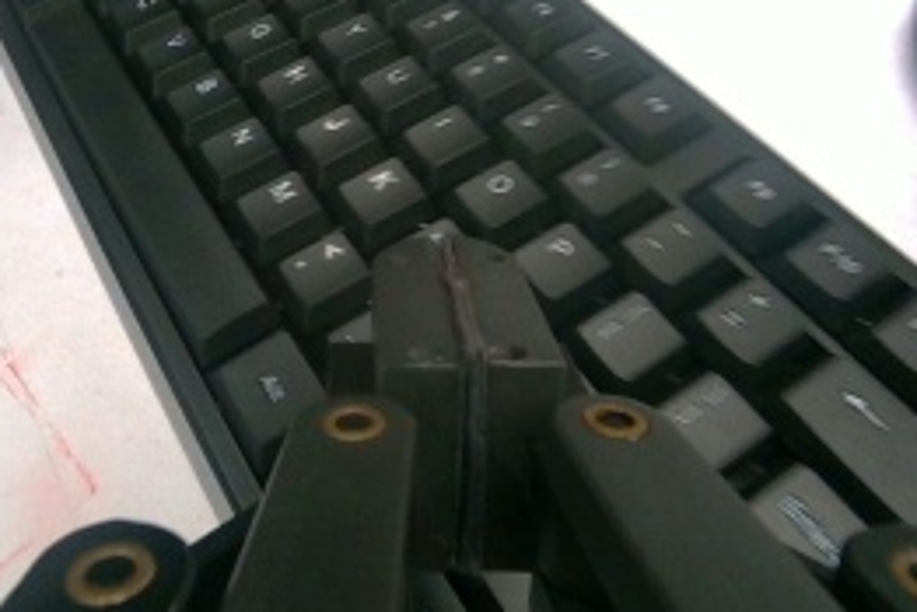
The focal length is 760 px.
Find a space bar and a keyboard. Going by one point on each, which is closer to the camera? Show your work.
Space bar: pixel (197, 267), depth ≈ 15.0 cm
Keyboard: pixel (327, 85), depth ≈ 17.2 cm
Comparison: 15.0 < 17.2
Closer to the camera: space bar
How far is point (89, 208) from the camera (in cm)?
16.7
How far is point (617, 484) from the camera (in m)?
0.063
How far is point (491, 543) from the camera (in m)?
0.079
